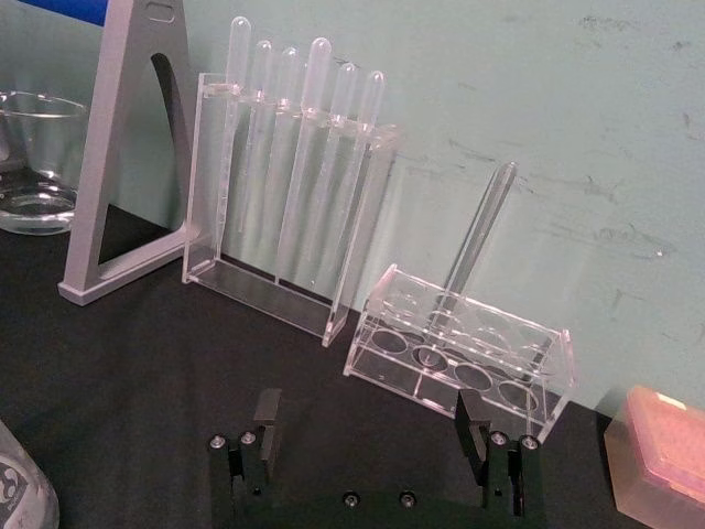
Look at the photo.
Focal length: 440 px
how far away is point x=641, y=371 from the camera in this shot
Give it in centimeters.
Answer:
Around 35.7 centimeters.
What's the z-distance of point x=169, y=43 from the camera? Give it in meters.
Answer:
Estimated at 0.333 meters.
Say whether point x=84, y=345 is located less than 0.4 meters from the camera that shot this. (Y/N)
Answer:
Y
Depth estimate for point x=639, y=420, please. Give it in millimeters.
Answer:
It's about 311 millimeters away.
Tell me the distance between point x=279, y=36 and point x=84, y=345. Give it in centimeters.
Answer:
Around 29.3 centimeters.
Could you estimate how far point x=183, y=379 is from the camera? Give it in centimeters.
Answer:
About 30.4 centimeters.
